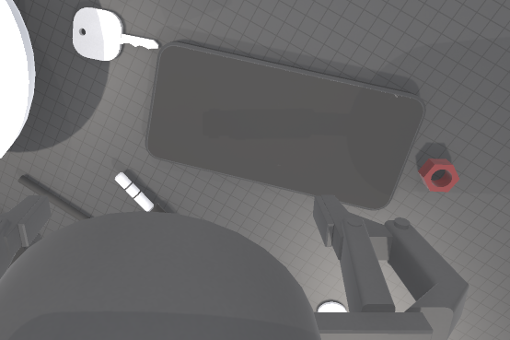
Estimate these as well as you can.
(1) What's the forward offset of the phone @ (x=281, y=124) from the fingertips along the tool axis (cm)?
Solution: 7.1 cm
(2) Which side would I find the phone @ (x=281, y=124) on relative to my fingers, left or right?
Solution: Right
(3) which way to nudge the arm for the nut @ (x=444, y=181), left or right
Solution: Right
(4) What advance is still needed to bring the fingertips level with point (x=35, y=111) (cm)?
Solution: 9.6 cm
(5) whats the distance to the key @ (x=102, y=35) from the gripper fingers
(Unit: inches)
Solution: 4.6 in
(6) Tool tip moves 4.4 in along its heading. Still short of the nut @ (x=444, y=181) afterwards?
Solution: No
